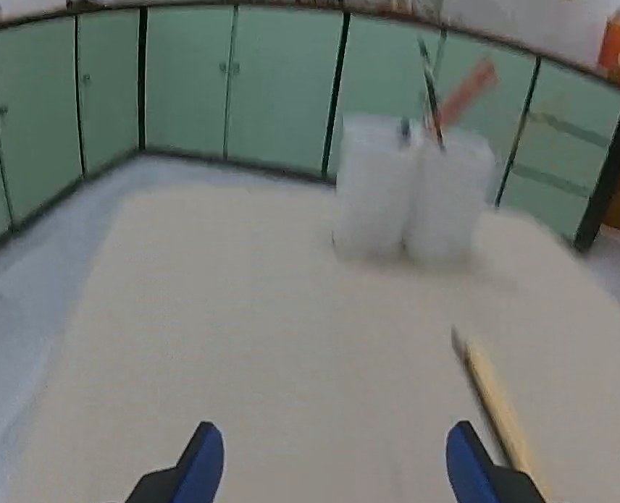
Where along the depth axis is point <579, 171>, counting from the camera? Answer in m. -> 1.53 metres
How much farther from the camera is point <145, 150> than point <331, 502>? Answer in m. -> 1.89 metres
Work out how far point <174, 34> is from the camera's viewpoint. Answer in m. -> 1.76 metres
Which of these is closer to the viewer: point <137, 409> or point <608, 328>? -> point <137, 409>
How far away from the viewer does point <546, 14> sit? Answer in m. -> 1.72 metres
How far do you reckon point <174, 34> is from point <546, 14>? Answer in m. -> 1.72 metres
